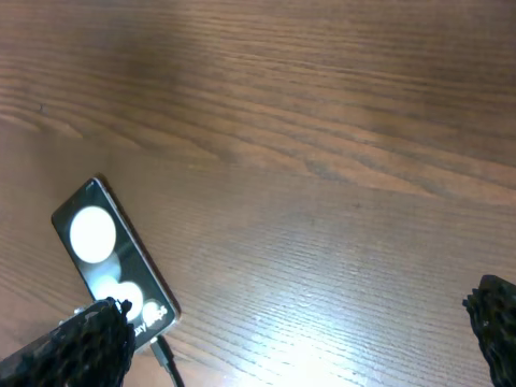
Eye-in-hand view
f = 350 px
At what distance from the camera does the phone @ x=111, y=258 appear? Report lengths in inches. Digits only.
13.0
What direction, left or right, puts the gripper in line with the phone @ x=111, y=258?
left
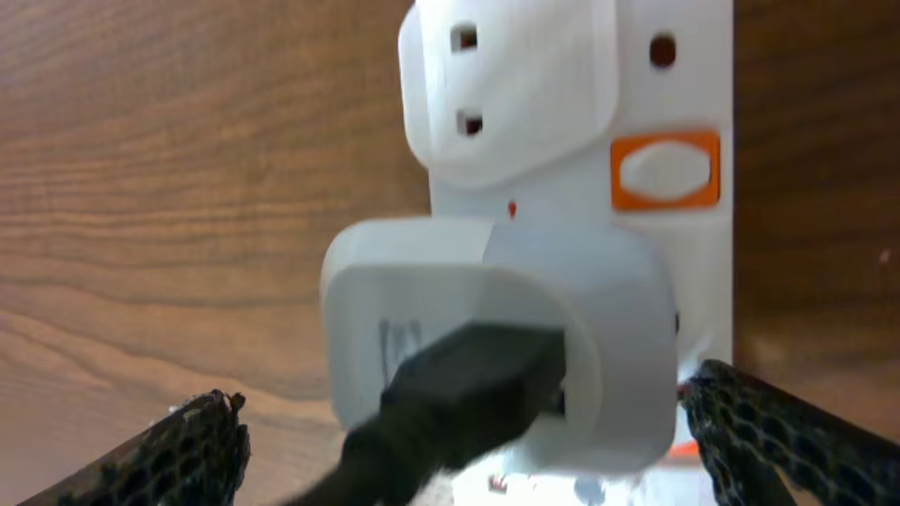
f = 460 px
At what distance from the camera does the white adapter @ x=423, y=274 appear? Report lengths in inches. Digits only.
3.1
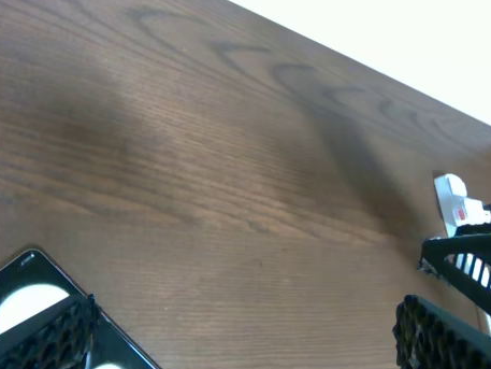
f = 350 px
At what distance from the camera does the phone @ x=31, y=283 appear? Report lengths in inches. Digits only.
10.6
